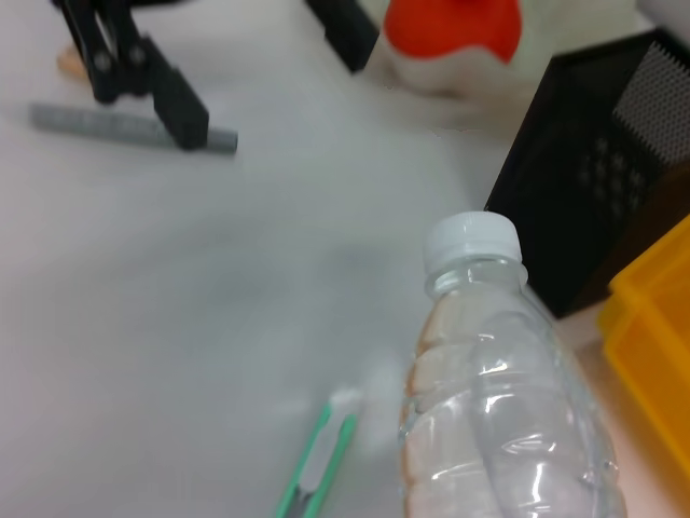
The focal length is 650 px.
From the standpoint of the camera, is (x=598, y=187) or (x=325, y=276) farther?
(x=325, y=276)

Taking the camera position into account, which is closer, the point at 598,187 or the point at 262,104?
the point at 598,187

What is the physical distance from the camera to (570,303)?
1.068 ft

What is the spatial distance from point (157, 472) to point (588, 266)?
0.209 meters

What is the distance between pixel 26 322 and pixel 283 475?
136 mm

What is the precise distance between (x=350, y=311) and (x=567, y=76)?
0.146m

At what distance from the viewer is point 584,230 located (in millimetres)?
300

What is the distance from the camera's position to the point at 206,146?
1.213ft

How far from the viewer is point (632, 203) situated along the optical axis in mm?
272

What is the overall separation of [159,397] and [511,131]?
10.73 inches

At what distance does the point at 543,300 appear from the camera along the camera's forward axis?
0.341m

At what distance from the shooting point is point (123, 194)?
0.349 meters

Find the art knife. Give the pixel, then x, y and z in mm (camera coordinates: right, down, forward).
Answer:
[318, 463], at (-14, 83, 266)

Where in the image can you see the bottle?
(495,399)

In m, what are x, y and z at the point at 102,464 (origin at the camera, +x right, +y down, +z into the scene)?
(-0.100, 0.082, 0.266)

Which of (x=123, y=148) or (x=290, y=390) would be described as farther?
(x=123, y=148)

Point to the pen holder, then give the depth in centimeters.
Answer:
(594, 182), 28.5 centimeters

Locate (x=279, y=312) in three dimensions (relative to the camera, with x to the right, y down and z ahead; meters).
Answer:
(-0.036, 0.026, 0.319)

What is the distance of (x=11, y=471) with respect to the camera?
259 millimetres

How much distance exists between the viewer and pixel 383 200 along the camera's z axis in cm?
37.2
